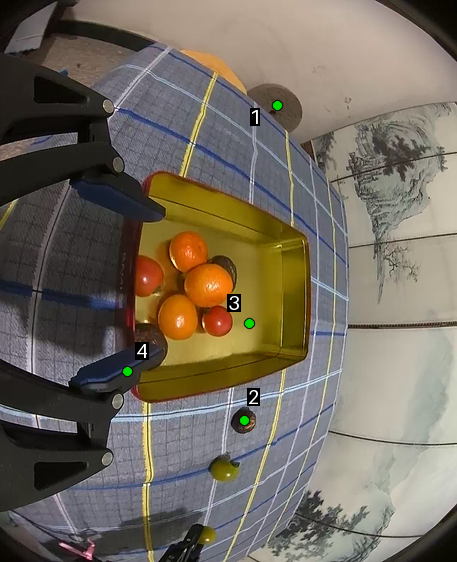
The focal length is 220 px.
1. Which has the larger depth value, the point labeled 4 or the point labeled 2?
the point labeled 2
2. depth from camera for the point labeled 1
111.1 centimeters
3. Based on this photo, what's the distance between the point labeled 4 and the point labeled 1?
170.4 centimeters
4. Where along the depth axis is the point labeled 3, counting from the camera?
27.0 centimeters
